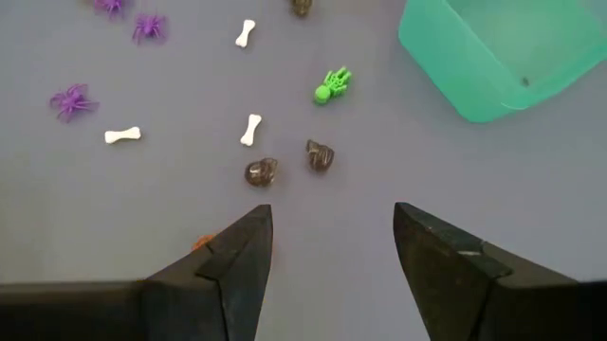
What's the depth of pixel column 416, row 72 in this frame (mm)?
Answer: It's about 256 millimetres away.
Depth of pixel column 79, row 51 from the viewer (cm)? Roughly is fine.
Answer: The camera is 25 centimetres from pixel column 79, row 51.
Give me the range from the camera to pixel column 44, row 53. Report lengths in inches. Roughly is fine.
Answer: Its depth is about 10 inches.
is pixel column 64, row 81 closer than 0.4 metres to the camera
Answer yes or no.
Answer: yes
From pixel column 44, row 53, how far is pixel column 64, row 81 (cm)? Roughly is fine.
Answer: Best guess: 3 centimetres.
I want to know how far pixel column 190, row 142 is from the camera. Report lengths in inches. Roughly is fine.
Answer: Maybe 9 inches.
